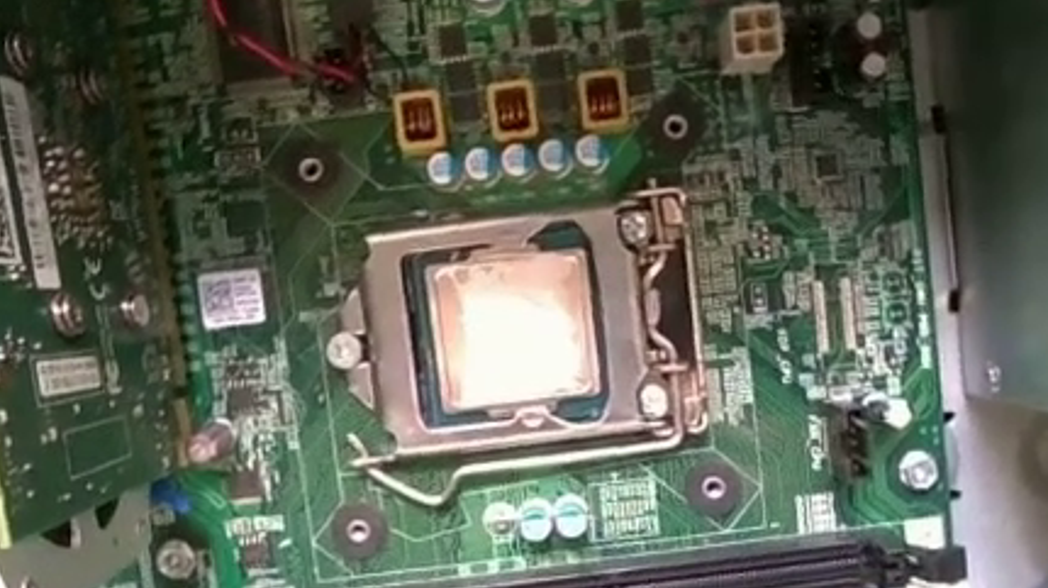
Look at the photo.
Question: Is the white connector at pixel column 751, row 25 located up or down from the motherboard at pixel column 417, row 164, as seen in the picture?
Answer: Up.

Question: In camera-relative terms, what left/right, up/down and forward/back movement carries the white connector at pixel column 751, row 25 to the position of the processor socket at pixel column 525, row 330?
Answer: Left 4cm / down 6cm / forward 1cm.

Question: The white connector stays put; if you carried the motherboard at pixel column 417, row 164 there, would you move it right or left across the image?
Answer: Right.

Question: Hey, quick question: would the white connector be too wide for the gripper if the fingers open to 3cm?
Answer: Nope.

